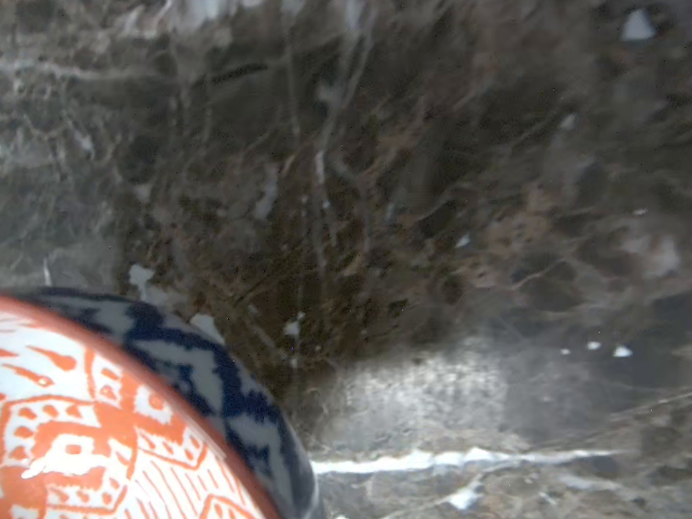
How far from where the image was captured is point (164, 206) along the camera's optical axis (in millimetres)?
137

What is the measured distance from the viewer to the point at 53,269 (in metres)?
0.145

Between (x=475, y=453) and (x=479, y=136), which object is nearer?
(x=479, y=136)

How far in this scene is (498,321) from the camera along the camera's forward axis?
137mm

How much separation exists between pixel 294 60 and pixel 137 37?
4.5 cm

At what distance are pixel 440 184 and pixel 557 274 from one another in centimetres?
4.0

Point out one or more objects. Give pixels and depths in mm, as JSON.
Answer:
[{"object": "orange-geometric bowl", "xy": [19, 498], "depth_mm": 108}]

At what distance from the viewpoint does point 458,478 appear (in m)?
0.149

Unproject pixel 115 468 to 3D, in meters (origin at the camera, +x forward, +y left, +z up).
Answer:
(0.113, 0.059, -0.050)

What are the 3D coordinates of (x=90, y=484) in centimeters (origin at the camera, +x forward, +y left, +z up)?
(11.3, 6.6, -5.4)

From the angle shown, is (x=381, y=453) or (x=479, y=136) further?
(x=381, y=453)

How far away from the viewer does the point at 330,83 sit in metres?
0.127

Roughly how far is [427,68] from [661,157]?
2.49 inches

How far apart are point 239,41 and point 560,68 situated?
0.083m

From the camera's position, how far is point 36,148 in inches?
5.37

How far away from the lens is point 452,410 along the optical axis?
14.5 centimetres

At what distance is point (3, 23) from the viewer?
129 millimetres
